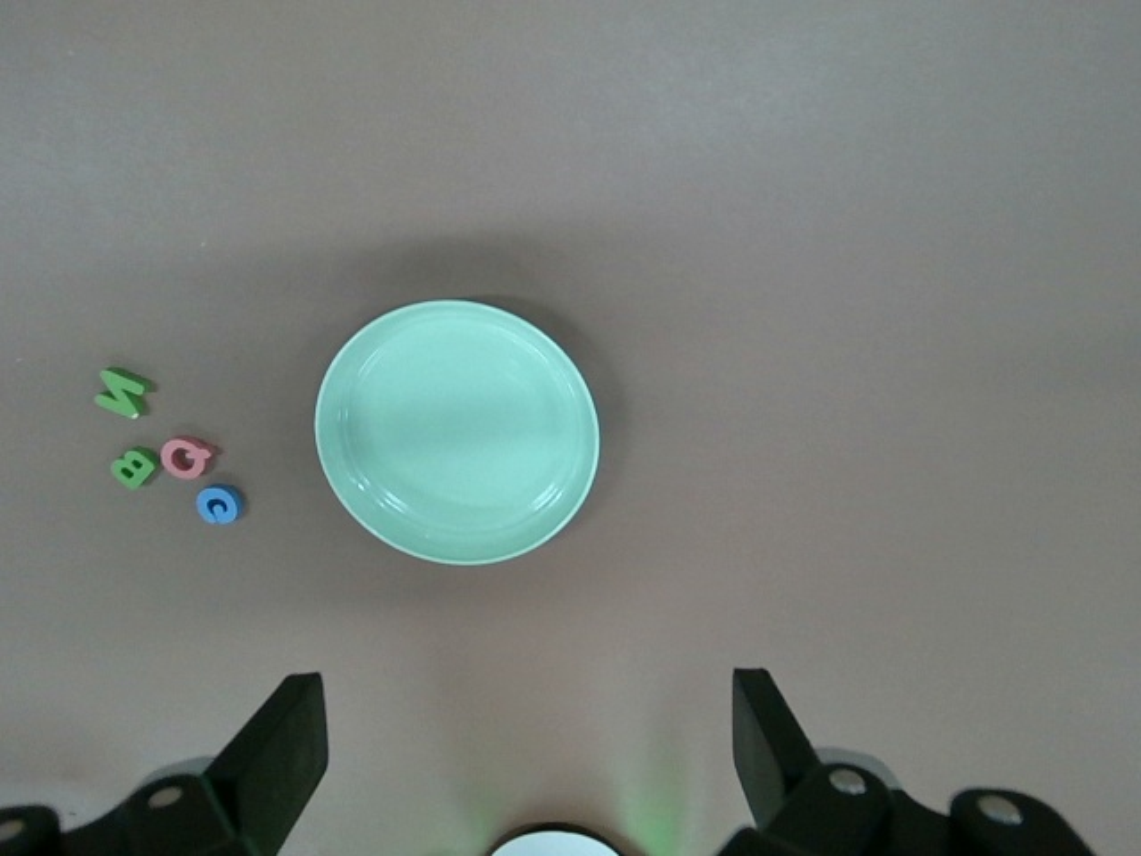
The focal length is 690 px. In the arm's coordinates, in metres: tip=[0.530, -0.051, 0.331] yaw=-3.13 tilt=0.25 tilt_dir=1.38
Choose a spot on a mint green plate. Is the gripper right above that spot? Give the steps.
Mint green plate: at (459, 432)
Spot straight below the gripper: (577, 343)
Offset right in the picture: about -0.087 m
Offset up in the picture: about -0.064 m
Picture right, in the arm's axes = (cos(yaw), sin(yaw)) = (cos(-3.13), sin(-3.13)) = (-1.000, -0.012)
Picture up, in the arm's axes = (-sin(yaw), cos(yaw)) = (0.012, -1.000)
Move = offset right * picture right + offset up * picture up = -0.087 * (-1.000, -0.012) + (-0.064) * (0.012, -1.000) = (0.086, 0.065) m
Goal = tip + move = (0.530, -0.051) + (0.086, 0.065) = (0.616, 0.014) m
Length of the move = sqrt(0.086^2 + 0.065^2) = 0.108 m
Lined up (within 0.02 m)? 0.108 >= 0.02, so no
